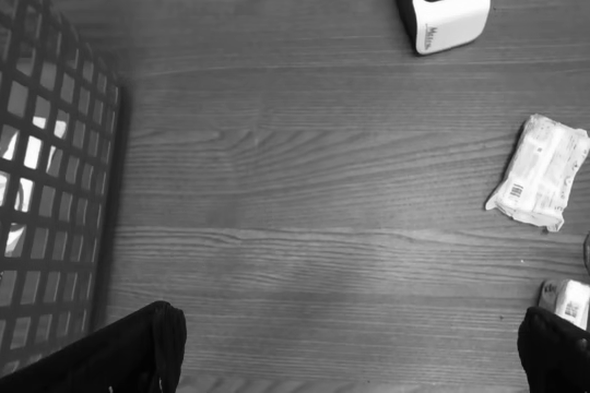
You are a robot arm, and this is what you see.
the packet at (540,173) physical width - 6.8 cm
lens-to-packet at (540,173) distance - 38.8 cm
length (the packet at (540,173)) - 12.0 cm
